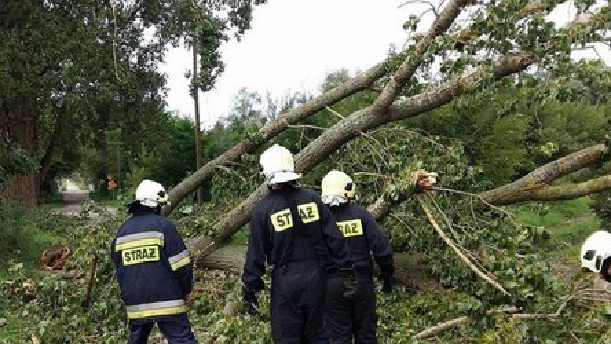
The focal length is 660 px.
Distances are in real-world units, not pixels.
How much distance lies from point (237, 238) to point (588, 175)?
27.3 ft

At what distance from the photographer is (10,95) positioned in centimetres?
913

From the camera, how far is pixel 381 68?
714 cm

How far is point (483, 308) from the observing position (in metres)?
4.62

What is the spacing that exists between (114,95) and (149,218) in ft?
21.2

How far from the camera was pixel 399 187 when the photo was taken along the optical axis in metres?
5.08

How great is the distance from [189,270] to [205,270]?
8.64ft

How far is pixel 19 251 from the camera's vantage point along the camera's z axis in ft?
32.3

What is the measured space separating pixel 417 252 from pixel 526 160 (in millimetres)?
8825

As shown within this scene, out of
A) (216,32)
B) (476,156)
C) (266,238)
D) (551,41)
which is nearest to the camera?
(266,238)

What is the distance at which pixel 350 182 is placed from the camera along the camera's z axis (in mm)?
4488

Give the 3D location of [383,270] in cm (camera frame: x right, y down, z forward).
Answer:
(52, 66, 443)

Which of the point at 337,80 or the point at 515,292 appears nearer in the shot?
the point at 515,292

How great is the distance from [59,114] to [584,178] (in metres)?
11.2

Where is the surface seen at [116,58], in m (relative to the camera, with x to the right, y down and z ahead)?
(-2.78, -1.67, 9.56)

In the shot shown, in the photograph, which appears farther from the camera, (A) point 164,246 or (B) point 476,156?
(B) point 476,156

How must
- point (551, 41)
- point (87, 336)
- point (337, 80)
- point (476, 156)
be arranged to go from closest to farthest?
point (551, 41) → point (87, 336) → point (476, 156) → point (337, 80)

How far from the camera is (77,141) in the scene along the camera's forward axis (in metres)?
17.9

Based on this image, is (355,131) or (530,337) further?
(355,131)

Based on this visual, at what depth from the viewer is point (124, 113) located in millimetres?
12299

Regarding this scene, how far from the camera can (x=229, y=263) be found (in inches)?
264

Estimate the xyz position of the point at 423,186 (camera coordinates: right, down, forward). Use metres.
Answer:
(0.87, 0.11, 4.96)

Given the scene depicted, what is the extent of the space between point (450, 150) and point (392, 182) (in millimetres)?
811
